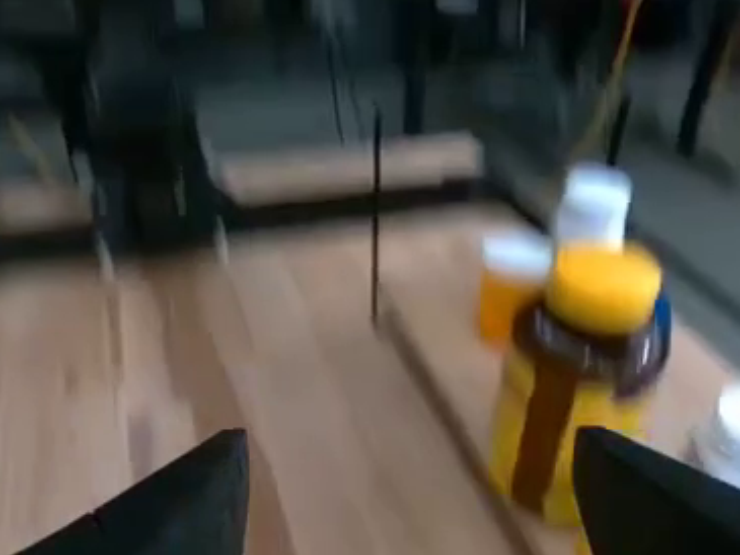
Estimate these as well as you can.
Input: If a function returns true when its first argument is nearer the camera, does `check(the large amber bottle at (586, 353), the white cap at (593, 209))` return true?
Output: yes
Input: After giving the photo a quarter turn to the left, is the gripper above or below the large amber bottle at (586, 353)?
Output: below
Input: Should a rope on the white cap at (593, 209) be pulled leftwards to centre it in the frame?
Output: yes
Input: If depth is the z coordinate along the optical axis, pointing away from the lens, is the depth of the yellow cap at (605, 280) higher than that of the white cap at (593, 209)?
Output: no
Input: If you read the image row by row starting at the bottom edge, which of the large amber bottle at (586, 353) or the white cap at (593, 209) comes up first?
Output: the large amber bottle
